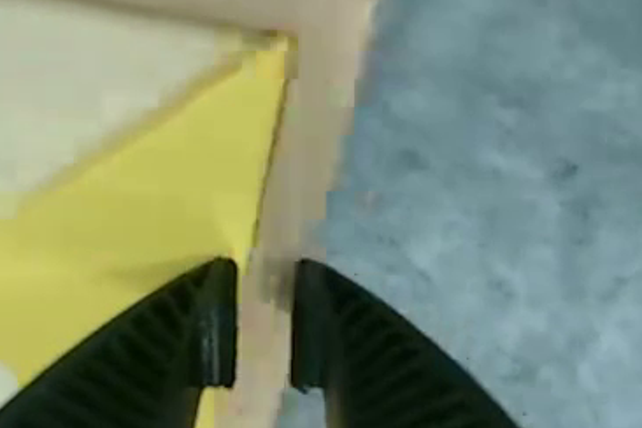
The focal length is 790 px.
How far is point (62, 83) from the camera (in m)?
0.112
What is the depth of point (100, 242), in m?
0.119
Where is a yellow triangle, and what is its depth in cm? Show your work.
Location: (167, 200)
Edge pixels: (100, 155), (178, 272)
Size in the image = sqrt((178 - 100)^2 + (272 - 155)^2) = 141 px
True size: about 2.1 cm
Depth = focal length * true size / size in the image = 790 * 2.1 / 141 = 11.8 cm
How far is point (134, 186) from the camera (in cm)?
11.5
